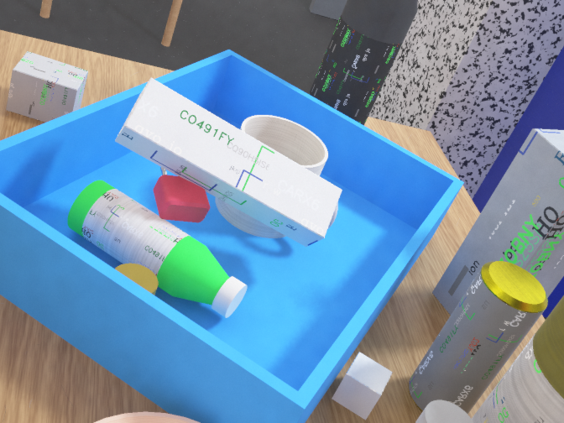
The box located at x=45, y=88 and the cube located at x=362, y=385 sit about 412 mm from each other.
The distance from the camera to the can located at x=478, y=336 is 544 mm.
The cube located at x=362, y=385 has a depth from the camera of 558 mm.
In the real scene, pixel x=340, y=218 and the can located at x=478, y=336 are separated by 265 mm, point to point.
From the camera's viewpoint, the closer of the box located at x=45, y=88 and pixel x=392, y=400 is pixel x=392, y=400.
